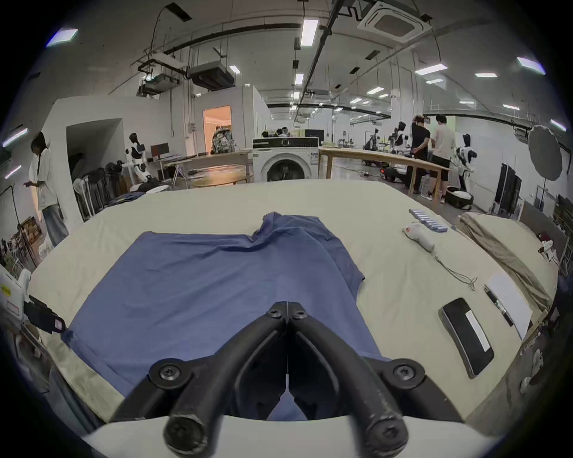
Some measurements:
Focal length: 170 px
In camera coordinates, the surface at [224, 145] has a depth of 4.9 feet.
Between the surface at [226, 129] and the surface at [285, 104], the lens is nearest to the surface at [226, 129].
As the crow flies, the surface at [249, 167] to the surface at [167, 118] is 18.2 feet.
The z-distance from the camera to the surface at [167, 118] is 13.6 feet.
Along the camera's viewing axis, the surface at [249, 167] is 5.5 feet out.
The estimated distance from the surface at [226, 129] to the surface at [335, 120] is 23.0 feet.
